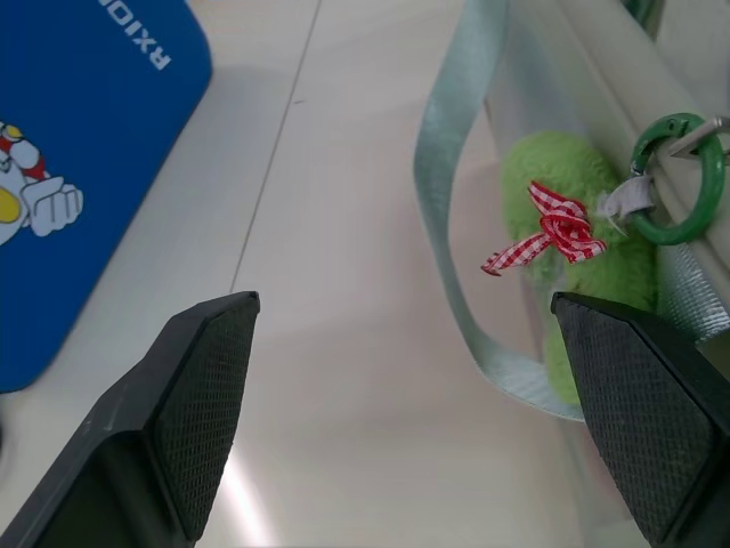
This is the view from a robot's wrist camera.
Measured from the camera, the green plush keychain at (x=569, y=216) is 10.3 cm away.
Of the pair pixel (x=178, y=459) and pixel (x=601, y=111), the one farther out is pixel (x=601, y=111).
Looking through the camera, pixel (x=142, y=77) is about 37.3 cm away.
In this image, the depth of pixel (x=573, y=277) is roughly 10.4 cm.
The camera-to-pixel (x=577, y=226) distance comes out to 10.1 cm.
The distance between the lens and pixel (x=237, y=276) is 31.5 cm.
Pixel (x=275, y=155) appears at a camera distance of 36.3 cm.
